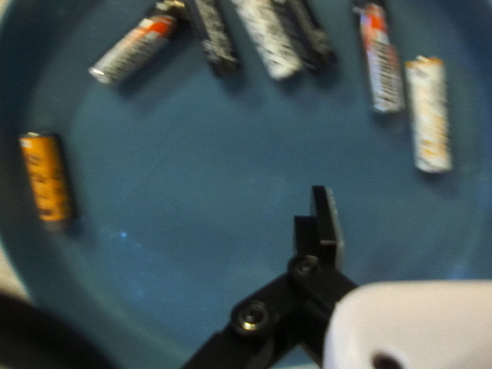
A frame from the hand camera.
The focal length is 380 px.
Tell me the actual length of the stubby orange battery seen at 39,144. In millimeters, please. 48 mm
I'd like the real length of the white printed battery seen at 424,69, please. In millimeters, please. 52 mm
Let's figure out how wide the white printed battery seen at 424,69 is. In millimeters, please. 15 mm
The stubby orange battery seen at 39,144 is how far from the camera in millimeters? 178 mm
What distance separates the white printed battery seen at 424,69 from the camera in millimeters? 161 mm
